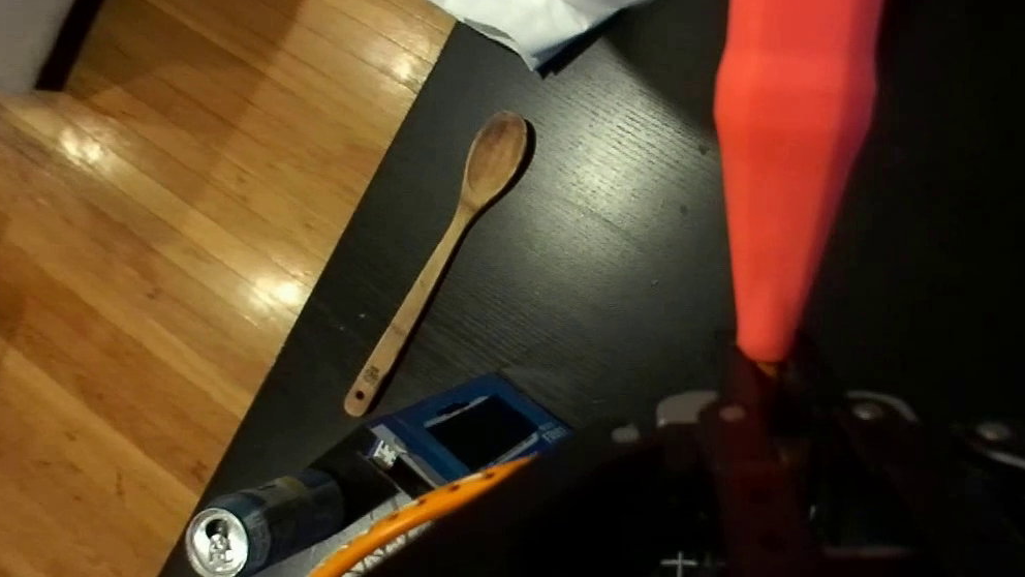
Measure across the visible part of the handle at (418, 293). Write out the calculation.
Real size ≈ 20.8 cm
Opposite edges: (350, 415), (467, 209)
Size in pixels = √((467 − 350)² + (415 − 209)²) = 237 px
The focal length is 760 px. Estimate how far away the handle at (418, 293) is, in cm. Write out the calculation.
Depth = focal length × real size / size in pixels = 760 × 20.8 / 237 = 66.7 cm
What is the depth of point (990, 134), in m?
0.561
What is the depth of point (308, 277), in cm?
150.0
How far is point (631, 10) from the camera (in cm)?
62.4
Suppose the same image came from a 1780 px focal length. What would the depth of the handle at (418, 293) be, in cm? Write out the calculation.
Depth = focal length × real size / size in pixels = 1780 × 20.8 / 237 = 156.2 cm
